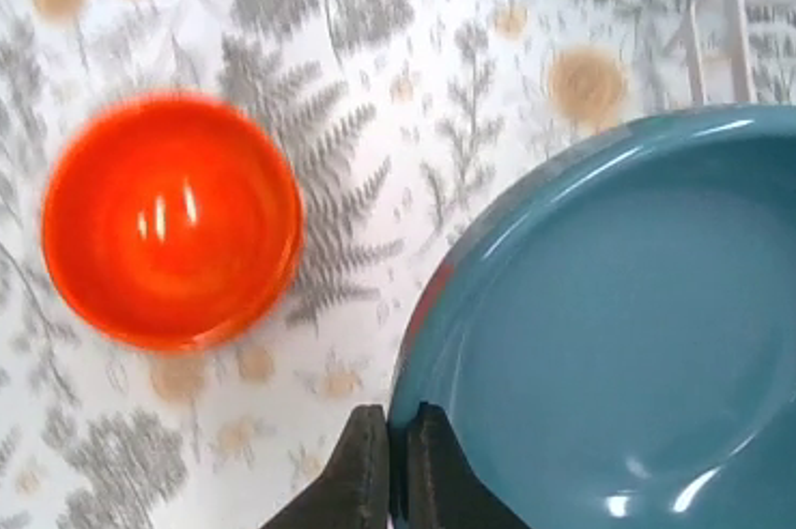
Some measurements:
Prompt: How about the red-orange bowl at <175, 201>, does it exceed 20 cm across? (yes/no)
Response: no

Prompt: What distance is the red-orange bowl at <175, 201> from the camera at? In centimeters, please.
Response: The camera is 39.7 cm from the red-orange bowl at <175, 201>.

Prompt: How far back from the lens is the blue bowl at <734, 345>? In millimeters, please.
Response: The depth is 177 mm.

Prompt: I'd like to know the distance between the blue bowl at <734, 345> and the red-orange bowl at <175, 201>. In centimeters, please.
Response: I'd say 29.0 cm.

